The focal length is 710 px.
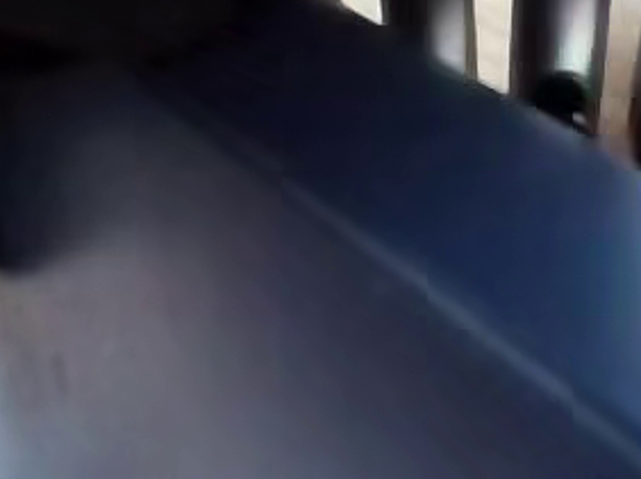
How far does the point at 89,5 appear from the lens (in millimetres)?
67

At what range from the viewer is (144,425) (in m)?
0.090

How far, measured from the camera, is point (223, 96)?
0.249ft

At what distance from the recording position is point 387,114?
72 millimetres

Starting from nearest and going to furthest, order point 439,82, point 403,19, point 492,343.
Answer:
point 492,343 → point 439,82 → point 403,19

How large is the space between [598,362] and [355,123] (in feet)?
0.110

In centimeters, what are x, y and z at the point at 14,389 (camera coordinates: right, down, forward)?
(-4.8, 2.4, 11.7)

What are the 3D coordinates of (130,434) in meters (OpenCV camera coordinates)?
(-0.024, 0.025, 0.093)

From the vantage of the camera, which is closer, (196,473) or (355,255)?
(355,255)

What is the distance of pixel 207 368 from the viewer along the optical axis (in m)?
0.079

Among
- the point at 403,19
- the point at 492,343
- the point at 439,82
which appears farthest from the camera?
the point at 403,19

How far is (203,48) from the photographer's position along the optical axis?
8.0 cm

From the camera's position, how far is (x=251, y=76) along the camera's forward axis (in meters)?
0.078

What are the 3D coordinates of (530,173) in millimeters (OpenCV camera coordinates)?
(19, -6, 65)

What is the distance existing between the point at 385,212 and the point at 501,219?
1.0 centimetres

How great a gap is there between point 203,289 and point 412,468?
31mm

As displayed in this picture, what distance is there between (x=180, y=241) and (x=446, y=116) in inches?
1.24

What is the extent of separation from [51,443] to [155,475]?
2.7 cm

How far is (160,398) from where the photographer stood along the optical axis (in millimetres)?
87

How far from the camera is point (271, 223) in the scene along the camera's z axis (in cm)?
6.9

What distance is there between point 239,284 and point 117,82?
28mm

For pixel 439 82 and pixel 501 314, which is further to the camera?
pixel 439 82

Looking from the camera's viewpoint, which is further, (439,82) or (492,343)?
(439,82)
